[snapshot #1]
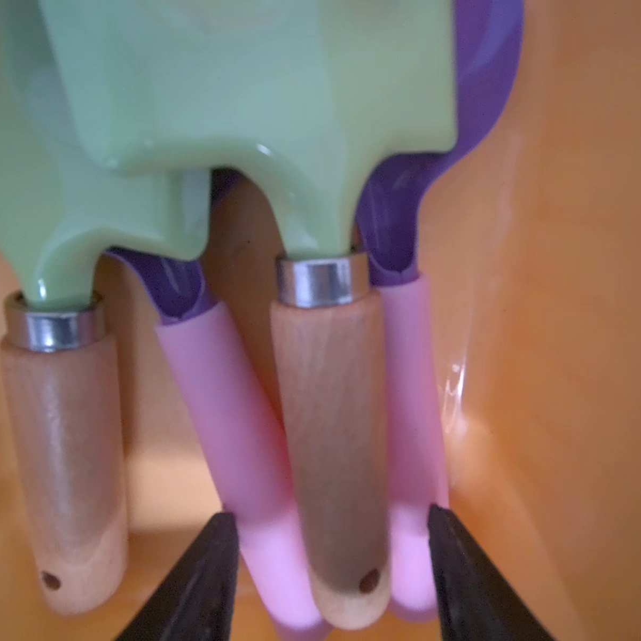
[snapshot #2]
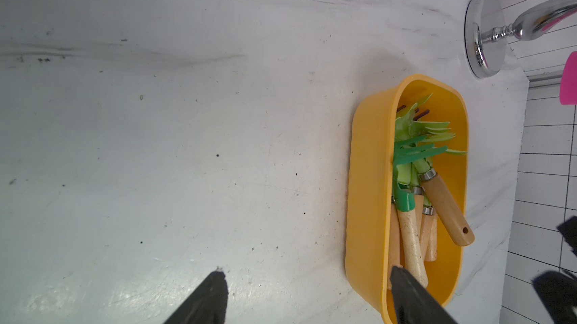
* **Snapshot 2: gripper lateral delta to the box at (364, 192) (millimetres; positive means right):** +67
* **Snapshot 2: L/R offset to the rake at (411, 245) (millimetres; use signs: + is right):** +124
